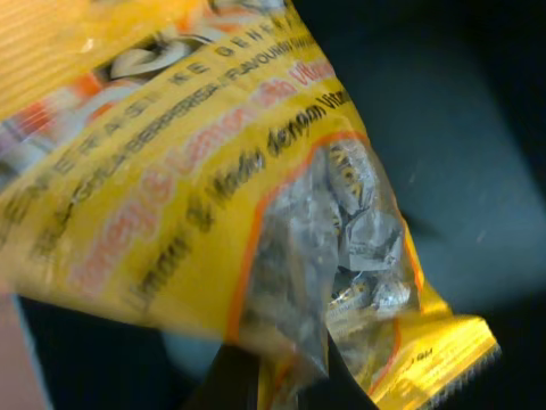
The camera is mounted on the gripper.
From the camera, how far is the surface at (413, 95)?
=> 0.174 m
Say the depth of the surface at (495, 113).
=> 0.166 m
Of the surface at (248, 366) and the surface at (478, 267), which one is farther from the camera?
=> the surface at (478, 267)
